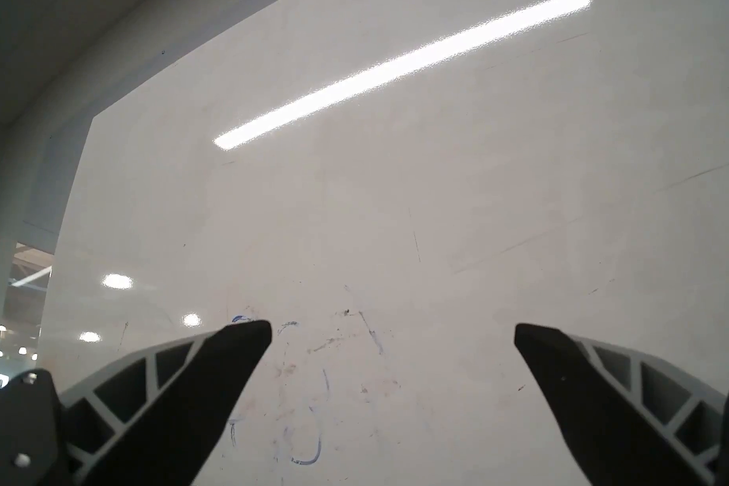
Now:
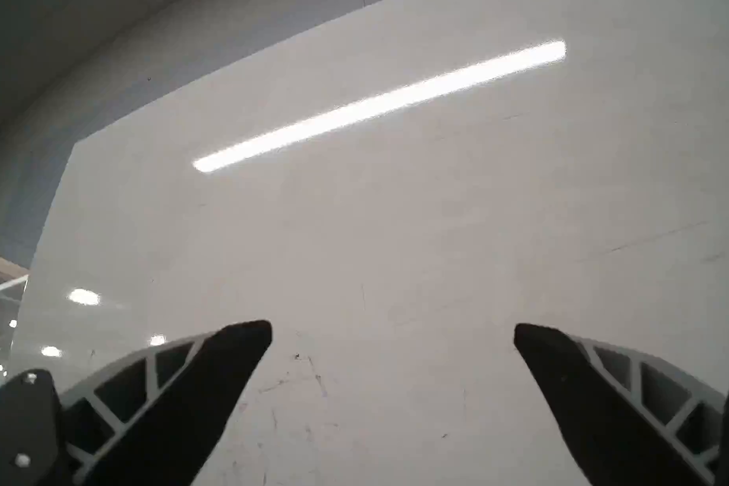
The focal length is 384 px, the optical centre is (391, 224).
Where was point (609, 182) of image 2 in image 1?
[672, 108]
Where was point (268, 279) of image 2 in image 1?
[307, 239]
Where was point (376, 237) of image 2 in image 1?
[420, 185]
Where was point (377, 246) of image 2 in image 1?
[422, 194]
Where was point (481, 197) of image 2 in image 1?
[533, 133]
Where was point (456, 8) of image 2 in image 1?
out of view
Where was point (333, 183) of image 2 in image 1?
[368, 133]
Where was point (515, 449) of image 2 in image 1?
hidden
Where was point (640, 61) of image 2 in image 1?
out of view
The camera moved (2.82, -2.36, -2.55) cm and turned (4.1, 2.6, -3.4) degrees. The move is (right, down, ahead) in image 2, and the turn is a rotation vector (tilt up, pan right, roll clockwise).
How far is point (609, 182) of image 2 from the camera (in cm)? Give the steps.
In image 1: (672, 108)
Lens distortion: too large to triangulate
Depth ≈ 33.6 cm
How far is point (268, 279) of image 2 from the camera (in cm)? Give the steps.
In image 1: (307, 239)
Lens distortion: small
Without the rotation = (307, 239) rotated by (-4.1, -2.6, 3.4) degrees = (287, 261)
Shift in x = 287 − 268 = 19 px
Pixels from centre = 287 − 391 = -104 px
Depth = (focal length × move right − pixels from centre × move ahead) / shift = (384 × 2.82 − (-104) × (-2.55)) / 19 = (1082.88 − 265.2) / 19 = 817.68 / 19 = 43.0 cm
